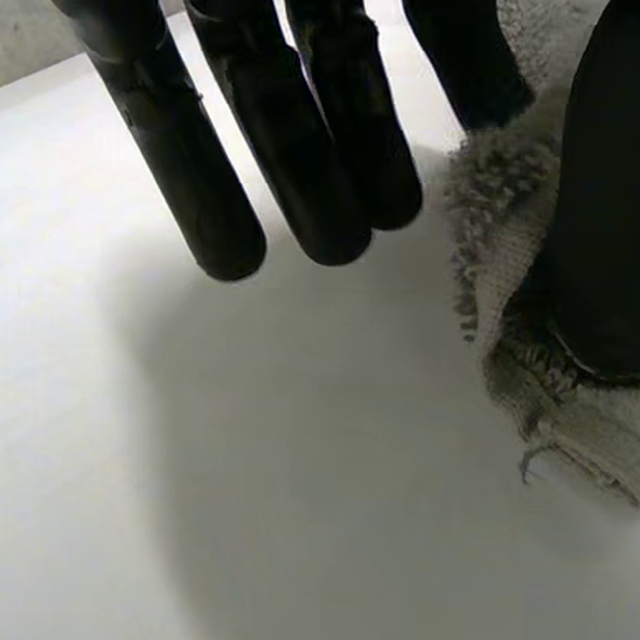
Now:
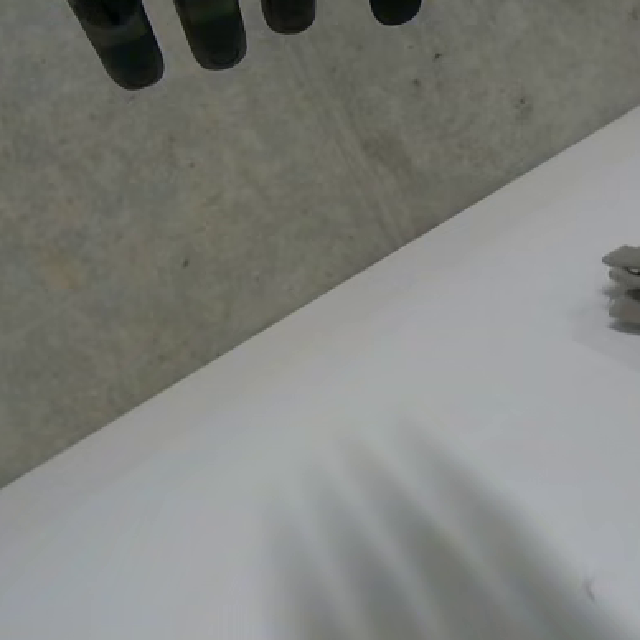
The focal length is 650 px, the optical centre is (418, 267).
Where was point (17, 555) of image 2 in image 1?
out of view
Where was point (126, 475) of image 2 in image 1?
out of view
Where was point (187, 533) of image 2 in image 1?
out of view
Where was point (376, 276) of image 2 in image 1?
[43, 77]
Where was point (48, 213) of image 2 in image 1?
out of view
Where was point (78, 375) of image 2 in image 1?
out of view
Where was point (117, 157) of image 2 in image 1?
out of view
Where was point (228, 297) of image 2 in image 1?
out of view
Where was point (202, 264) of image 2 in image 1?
out of view
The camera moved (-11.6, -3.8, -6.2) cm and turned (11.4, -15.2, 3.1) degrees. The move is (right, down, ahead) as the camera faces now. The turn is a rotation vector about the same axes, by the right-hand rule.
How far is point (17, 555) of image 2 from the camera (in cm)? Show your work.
Same point in image 1: out of view, so can't triangulate
Depth: about 44.4 cm
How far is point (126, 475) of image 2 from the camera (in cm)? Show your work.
Same point in image 1: out of view, so can't triangulate
Depth: about 48.5 cm
